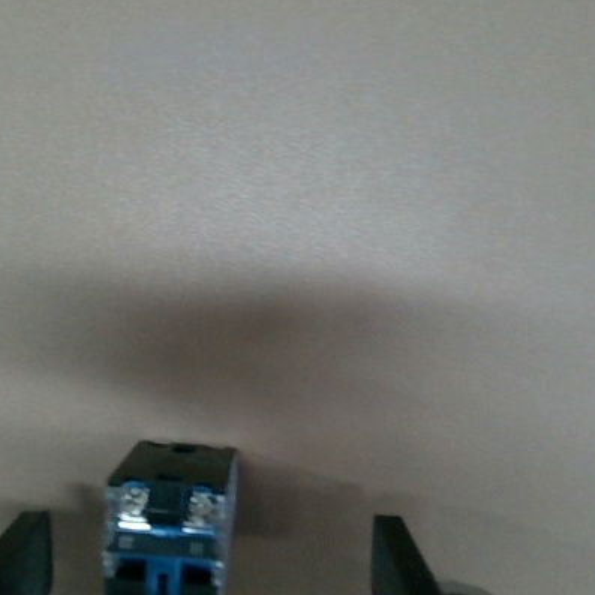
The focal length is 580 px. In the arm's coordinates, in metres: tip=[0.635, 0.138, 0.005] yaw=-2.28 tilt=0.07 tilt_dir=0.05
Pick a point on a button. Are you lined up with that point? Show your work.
Button: at (164, 538)
Going straight down, the gripper lands at: (217, 532)
Gap right in the picture ≈ -0.011 m
Gap up in the picture ≈ 0.008 m
Picture right, in the arm's axes = (cos(yaw), sin(yaw)) = (cos(-2.28), sin(-2.28)) = (-0.651, -0.759)
Picture up, in the arm's axes = (-sin(yaw), cos(yaw)) = (0.759, -0.651)
Move = gap right × picture right + gap up × picture up = -0.011 × (-0.651, -0.759) + 0.008 × (0.759, -0.651) = (0.013, 0.003) m
New position = tip + move = (0.635, 0.138) + (0.013, 0.003) = (0.648, 0.141) m
Distance to move = √(0.013² + 0.003²) = 0.013 m
Lined up (within 0.02 m)? 0.013 < 0.02, so yes
